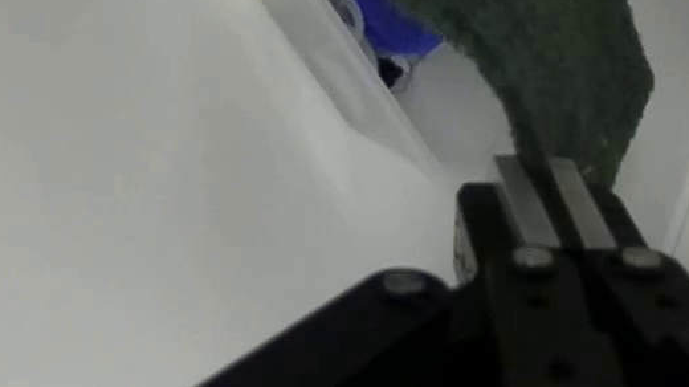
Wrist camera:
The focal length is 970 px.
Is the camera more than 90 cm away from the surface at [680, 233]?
no
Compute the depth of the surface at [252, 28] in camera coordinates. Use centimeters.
30.1 cm
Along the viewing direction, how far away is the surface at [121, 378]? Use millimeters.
287 mm
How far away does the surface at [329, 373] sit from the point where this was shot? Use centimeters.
10.8 cm
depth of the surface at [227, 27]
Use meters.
0.295 m
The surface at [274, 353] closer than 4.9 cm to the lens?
no
